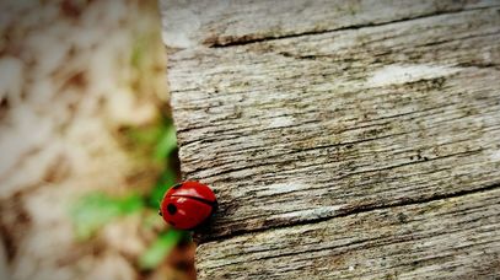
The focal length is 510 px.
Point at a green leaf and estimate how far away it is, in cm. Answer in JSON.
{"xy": [101, 211], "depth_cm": 11.0}
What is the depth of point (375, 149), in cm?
6.4
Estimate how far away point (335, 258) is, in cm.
6.0
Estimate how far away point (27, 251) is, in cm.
10.6
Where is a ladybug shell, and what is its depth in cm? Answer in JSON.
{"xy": [188, 205], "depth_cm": 5.8}
